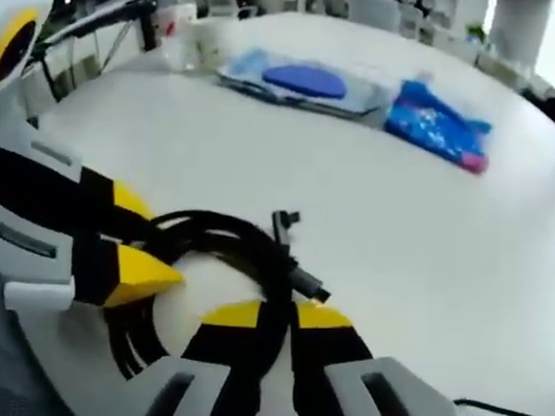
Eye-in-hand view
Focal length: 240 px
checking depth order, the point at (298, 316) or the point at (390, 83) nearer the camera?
point at (298, 316)
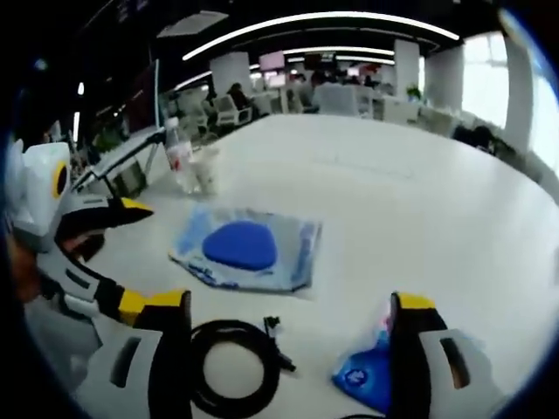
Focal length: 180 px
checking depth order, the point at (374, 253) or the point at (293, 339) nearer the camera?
point at (293, 339)
